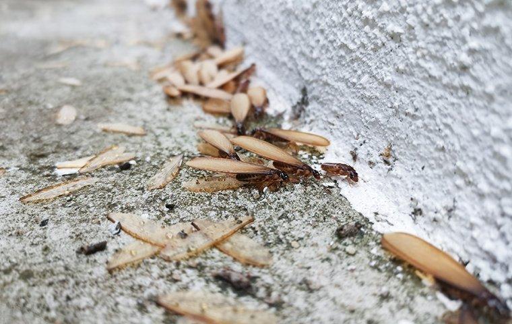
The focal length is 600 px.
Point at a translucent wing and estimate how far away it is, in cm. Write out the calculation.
Pixel: (226, 165)
Edge pixels: (186, 162), (272, 170)
Size in the image = √((272 − 186)² + (170 − 162)²) = 86 px
True size ≈ 1.0 cm
Distance = focal length × true size ÷ size in the image = 600 × 1.0 ÷ 86 = 7.0 cm
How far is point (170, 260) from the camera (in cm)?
6.2
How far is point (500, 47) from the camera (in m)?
0.056
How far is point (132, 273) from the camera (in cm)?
6.1
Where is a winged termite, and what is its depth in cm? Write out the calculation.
Pixel: (442, 270)
Edge pixels: (386, 233), (507, 312)
Size in the image = √((507 − 386)² + (312 − 233)²) = 145 px
True size ≈ 1.4 cm
Distance = focal length × true size ÷ size in the image = 600 × 1.4 ÷ 145 = 5.8 cm
